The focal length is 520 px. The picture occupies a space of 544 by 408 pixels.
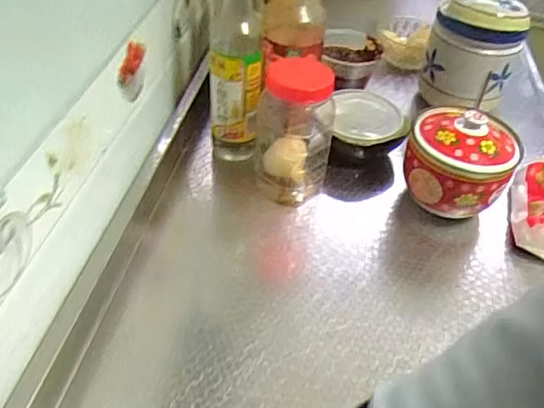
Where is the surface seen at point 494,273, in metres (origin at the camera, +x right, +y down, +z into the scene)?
(0.246, 0.077, 0.557)

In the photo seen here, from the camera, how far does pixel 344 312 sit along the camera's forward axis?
51.0 cm

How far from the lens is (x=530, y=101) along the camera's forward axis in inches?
63.91

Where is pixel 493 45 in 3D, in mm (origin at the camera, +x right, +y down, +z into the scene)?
(294, -211, 673)

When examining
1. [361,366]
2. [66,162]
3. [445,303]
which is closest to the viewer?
[66,162]

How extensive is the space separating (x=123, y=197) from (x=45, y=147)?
0.171 m

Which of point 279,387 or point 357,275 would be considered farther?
point 357,275

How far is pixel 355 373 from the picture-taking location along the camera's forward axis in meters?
0.463

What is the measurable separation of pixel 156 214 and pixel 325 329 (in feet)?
1.042

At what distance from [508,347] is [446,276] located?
12.63 inches

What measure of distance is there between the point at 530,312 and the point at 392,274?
29.8cm

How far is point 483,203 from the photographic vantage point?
1.881ft

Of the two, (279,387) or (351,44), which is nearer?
(279,387)

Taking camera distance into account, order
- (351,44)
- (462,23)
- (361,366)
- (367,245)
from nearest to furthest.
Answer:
1. (361,366)
2. (367,245)
3. (462,23)
4. (351,44)

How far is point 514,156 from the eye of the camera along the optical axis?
1.786ft

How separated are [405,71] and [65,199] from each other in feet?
2.094

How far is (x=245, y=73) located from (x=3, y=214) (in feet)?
1.008

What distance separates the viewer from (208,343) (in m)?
0.475

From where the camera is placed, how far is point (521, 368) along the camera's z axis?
9.41 inches

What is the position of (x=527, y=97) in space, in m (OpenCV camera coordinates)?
(0.806, -0.338, 1.588)

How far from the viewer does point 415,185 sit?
0.587 m

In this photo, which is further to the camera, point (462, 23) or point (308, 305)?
point (462, 23)

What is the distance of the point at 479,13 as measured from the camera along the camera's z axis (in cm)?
64.3
